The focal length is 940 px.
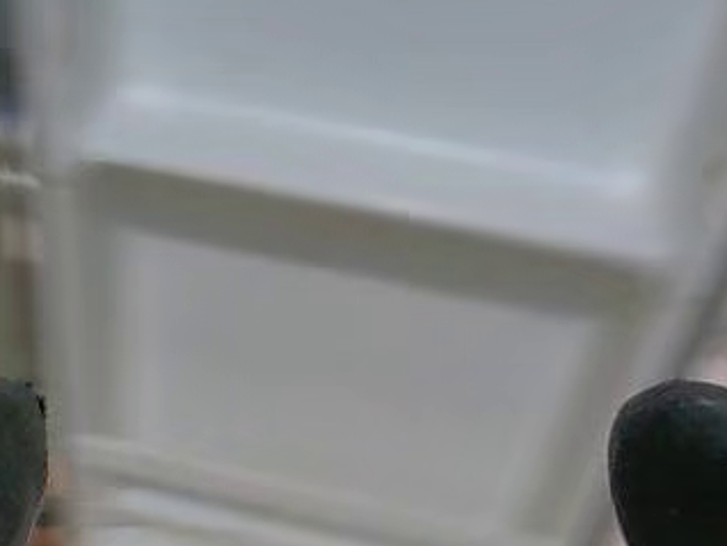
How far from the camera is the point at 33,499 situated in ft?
0.308

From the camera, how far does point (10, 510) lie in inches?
3.32

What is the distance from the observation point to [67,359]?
0.619m

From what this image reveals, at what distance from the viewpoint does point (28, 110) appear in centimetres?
52.1

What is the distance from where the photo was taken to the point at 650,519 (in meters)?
0.097

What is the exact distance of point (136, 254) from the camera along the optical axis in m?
0.571

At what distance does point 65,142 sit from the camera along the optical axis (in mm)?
532

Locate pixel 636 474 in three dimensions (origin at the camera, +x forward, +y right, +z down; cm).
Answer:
(9.9, 2.8, 2.1)

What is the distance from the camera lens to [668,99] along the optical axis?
464 mm

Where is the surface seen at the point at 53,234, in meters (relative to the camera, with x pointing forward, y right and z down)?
(0.562, -0.190, -0.024)

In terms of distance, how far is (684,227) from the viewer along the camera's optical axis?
18.50 inches
